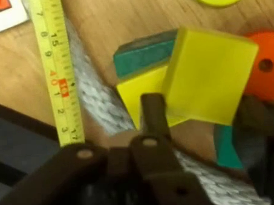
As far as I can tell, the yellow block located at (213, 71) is six inches from the camera.
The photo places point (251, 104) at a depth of six inches.
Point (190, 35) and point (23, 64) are five inches apart.
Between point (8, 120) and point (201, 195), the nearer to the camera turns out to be point (201, 195).
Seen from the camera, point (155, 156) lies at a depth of five inches.
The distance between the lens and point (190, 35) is six inches.
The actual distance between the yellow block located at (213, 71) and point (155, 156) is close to two inches.
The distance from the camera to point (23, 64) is ten inches.
